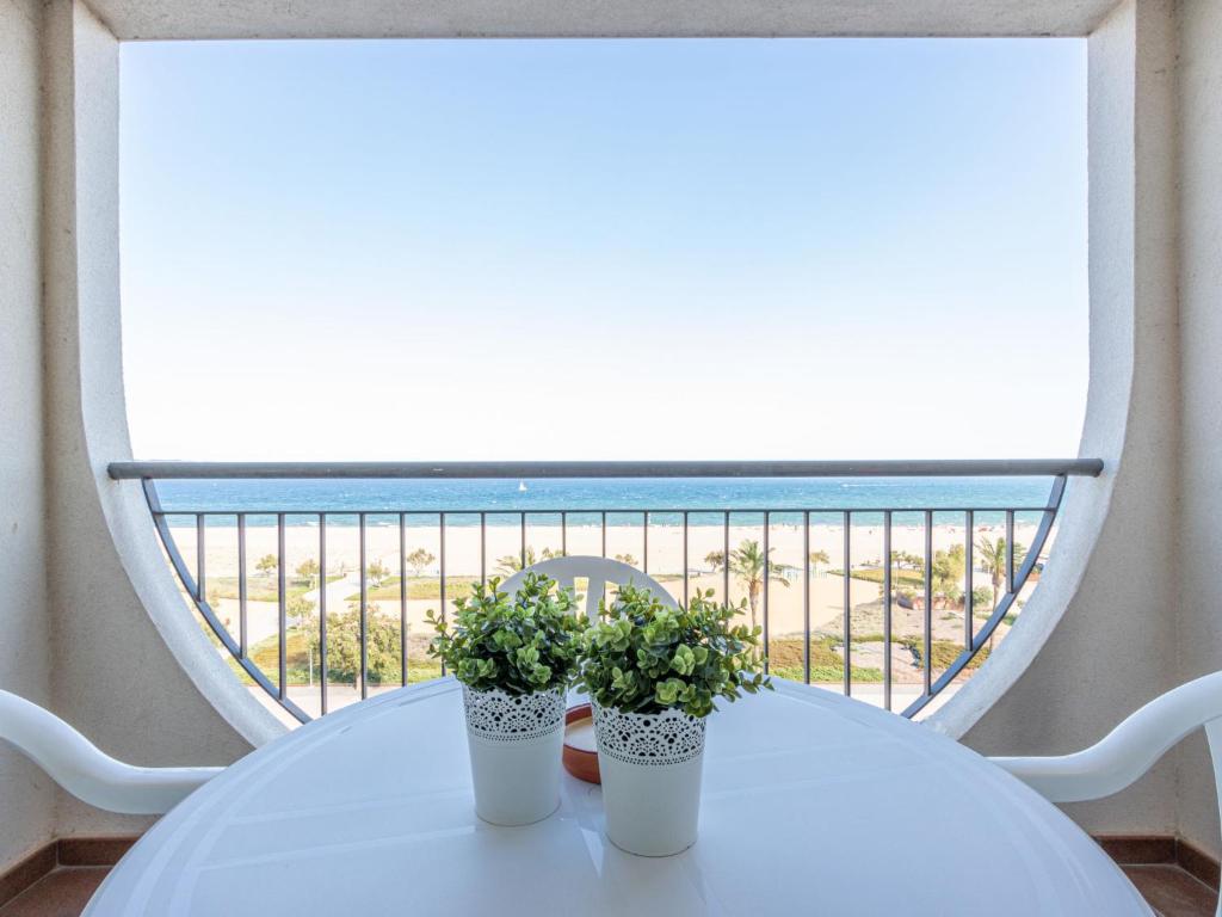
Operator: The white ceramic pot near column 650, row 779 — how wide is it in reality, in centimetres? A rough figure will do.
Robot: ~9 cm
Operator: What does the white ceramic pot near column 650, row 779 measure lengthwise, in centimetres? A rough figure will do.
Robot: ~14 cm
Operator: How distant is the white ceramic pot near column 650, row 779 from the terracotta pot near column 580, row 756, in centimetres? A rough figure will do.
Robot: ~9 cm
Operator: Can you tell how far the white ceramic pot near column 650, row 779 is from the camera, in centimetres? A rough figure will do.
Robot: ~61 cm
